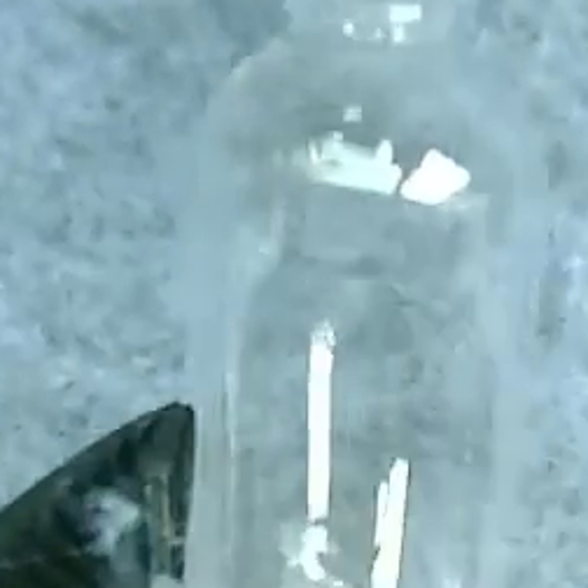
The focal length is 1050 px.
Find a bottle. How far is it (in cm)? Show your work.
Position in the image: (369, 225)
Endpoints: (190, 344), (535, 344)
Apparent span = 535 − 190 = 345 px
True span ≈ 4.9 cm
Depth = focal length × true span / apparent span = 1050 × 4.9 / 345 = 14.9 cm
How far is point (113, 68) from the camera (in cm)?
13.5
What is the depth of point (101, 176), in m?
0.140
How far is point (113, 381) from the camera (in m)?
0.150
